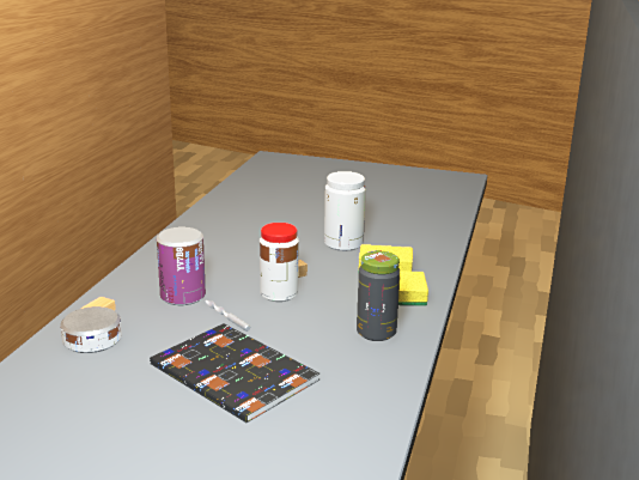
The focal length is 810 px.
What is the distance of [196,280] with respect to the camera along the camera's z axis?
1.301 metres

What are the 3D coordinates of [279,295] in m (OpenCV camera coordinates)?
(-0.065, 0.089, 1.314)

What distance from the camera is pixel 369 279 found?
3.850 ft

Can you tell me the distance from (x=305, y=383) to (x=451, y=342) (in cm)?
155.7

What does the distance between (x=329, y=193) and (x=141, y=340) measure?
460 millimetres

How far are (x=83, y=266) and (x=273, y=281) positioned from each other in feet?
2.222

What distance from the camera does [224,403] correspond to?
104.6 cm

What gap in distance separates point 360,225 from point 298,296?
230 mm

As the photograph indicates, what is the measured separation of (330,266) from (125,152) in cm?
72.1

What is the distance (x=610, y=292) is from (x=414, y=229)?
923 mm

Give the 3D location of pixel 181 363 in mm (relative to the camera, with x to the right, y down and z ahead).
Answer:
(-192, 172, 1130)

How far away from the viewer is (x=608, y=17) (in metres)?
1.170

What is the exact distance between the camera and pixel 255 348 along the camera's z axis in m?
1.169

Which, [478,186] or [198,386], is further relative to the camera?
[478,186]

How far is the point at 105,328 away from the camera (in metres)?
1.169

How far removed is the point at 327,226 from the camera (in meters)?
1.514

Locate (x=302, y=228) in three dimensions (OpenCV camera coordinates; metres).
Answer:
(-0.035, -0.024, 1.620)

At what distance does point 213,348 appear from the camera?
1167mm

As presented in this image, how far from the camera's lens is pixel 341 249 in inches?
59.55
